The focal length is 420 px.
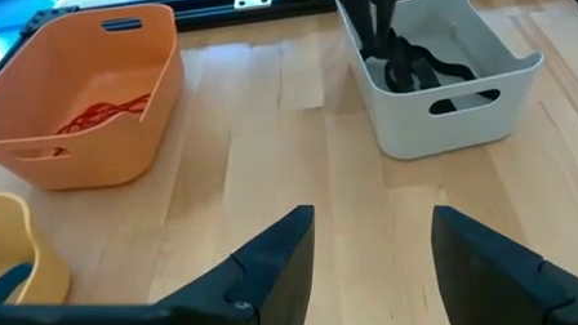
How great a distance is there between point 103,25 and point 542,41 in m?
0.49

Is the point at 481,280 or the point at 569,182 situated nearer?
the point at 481,280

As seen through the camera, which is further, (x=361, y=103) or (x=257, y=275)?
(x=361, y=103)

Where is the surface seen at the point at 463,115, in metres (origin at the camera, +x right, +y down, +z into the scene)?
(0.141, -0.038, 0.322)

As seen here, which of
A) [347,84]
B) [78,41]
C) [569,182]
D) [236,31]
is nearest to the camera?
[569,182]

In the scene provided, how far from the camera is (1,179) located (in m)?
0.44

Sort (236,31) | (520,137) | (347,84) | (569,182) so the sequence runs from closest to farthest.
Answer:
(569,182), (520,137), (347,84), (236,31)

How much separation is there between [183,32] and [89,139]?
0.27 meters

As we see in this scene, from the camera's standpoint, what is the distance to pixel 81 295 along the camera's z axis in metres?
0.33

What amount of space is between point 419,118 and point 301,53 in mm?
217

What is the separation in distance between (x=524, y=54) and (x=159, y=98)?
0.38 m

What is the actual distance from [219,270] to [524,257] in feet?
0.17

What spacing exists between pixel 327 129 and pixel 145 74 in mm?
243

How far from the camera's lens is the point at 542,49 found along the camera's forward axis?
423mm

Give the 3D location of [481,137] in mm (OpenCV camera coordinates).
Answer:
(167, -22, 343)

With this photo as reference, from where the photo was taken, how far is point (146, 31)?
48.3 cm

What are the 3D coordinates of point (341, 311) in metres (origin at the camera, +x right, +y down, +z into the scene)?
(0.036, 0.100, 0.283)

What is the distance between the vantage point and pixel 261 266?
0.07 metres

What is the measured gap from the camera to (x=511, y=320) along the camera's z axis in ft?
0.21

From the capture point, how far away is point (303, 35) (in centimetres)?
51.9

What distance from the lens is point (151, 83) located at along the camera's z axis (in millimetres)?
499

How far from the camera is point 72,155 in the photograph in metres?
0.36

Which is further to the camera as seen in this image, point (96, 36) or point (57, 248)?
point (96, 36)
